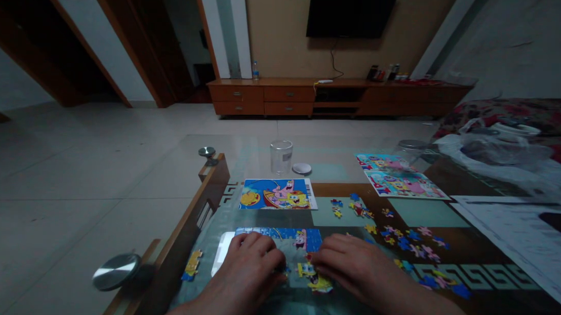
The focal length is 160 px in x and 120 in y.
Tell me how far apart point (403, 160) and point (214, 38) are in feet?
6.162

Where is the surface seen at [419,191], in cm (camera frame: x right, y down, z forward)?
(32.9, 10.5, 39.7)

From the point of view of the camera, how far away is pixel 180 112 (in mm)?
1832

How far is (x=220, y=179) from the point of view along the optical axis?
0.570 meters

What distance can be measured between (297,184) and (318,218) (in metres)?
0.103

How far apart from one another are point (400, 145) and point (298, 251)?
1.192ft

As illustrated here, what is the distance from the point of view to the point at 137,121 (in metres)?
1.599

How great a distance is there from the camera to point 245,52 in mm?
1399

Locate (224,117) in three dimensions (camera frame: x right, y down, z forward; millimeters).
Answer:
(-593, -564, 1629)

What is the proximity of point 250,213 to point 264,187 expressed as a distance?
0.120 m

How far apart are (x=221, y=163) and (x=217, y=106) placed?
1181 millimetres

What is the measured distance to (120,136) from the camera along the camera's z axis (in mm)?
1355

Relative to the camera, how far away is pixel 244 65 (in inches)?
57.89

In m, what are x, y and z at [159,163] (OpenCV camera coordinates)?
(-0.827, 0.050, 1.086)

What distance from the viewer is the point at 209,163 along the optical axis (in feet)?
1.899

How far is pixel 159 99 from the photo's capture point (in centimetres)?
181.2

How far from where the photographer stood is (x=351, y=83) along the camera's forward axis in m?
1.523

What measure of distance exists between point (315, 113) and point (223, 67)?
3.611ft
